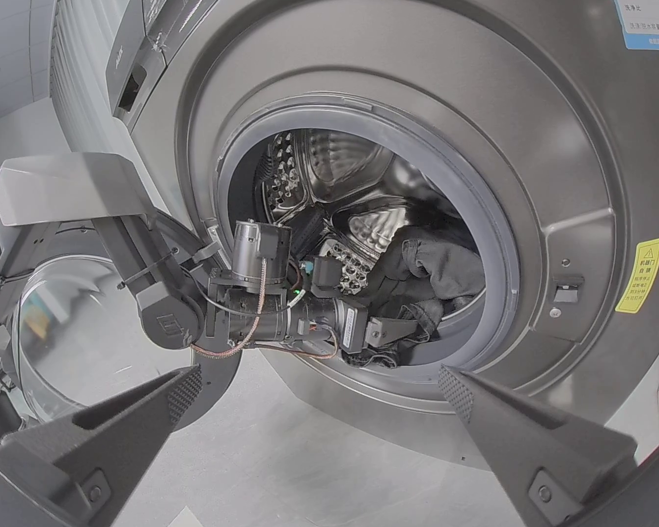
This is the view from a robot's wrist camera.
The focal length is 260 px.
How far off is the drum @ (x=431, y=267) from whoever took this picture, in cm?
31.6 centimetres.
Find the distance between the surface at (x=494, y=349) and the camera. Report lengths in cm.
19.2 centimetres.
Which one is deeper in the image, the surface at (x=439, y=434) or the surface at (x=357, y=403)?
The surface at (x=357, y=403).
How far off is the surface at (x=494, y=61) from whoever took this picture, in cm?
8.5 centimetres.
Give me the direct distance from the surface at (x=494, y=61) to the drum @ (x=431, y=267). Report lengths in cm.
25.6 centimetres.
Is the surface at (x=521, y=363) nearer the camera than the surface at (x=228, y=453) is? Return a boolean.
True
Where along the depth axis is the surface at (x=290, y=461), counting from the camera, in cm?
51.4 centimetres.
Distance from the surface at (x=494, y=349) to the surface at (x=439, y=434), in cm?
24.2 centimetres.
